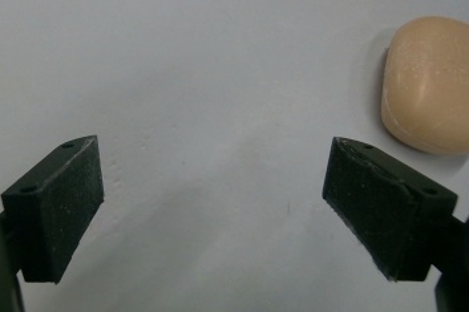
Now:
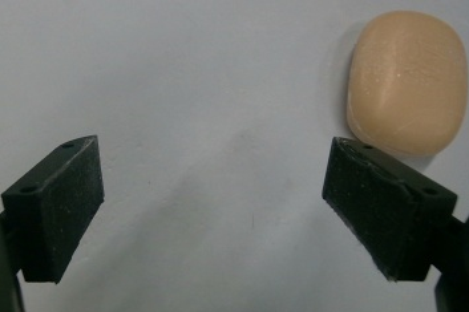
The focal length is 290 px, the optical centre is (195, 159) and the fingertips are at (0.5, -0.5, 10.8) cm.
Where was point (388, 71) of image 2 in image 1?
[426, 68]
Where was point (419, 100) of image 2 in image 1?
[458, 96]
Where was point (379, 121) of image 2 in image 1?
[417, 115]
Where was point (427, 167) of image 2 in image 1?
[461, 167]
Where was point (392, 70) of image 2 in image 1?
[430, 67]
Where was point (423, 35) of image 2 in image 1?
[459, 37]
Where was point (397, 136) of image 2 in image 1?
[437, 130]
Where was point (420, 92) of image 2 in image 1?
[459, 89]
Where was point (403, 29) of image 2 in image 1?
[438, 31]
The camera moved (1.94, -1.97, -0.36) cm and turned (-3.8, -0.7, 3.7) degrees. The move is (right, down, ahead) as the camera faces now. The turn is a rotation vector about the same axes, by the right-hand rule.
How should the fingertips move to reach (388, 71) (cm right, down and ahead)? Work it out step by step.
Same point in image 1: (426, 68)
Lens distortion: small
With the camera's turn undone = (426, 68) rotated by (3.8, 0.7, -3.7) degrees = (431, 30)
Shift in x = 431 - 388 = 43 px
Pixels from centre = 431 - 195 = 236 px
Depth = (focal length × move right - pixels from centre × move ahead) / shift = (290 × 1.94 - 236 × (-0.36)) / 43 = (562.6 - (-84.96)) / 43 = 647.56 / 43 = 15.1 cm
Right of the camera ≈ 10.2 cm
Down from the camera ≈ -4.7 cm
Offset = (right, down, depth) - fingertips = (10.2, -4.7, 15.1) - (0.5, -0.5, 10.8) = (9.7, -4.2, 4.3) cm
If I closed now, would that point be between the fingertips? no
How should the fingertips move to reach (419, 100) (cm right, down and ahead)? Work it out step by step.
Same point in image 1: (458, 96)
Lens distortion: small
With the camera's turn undone = (458, 96) rotated by (3.8, 0.7, -3.7) degrees = (464, 57)
Shift in x = 464 - 419 = 45 px
Pixels from centre = 464 - 195 = 269 px
Depth = (focal length × move right - pixels from centre × move ahead) / shift = (290 × 1.94 - 269 × (-0.36)) / 45 = (562.6 - (-96.84)) / 45 = 659.44 / 45 = 14.7 cm
Right of the camera ≈ 11.5 cm
Down from the camera ≈ -3.1 cm
Offset = (right, down, depth) - fingertips = (11.5, -3.1, 14.7) - (0.5, -0.5, 10.8) = (11.0, -2.6, 3.9) cm
If I closed now, would that point be between the fingertips? no
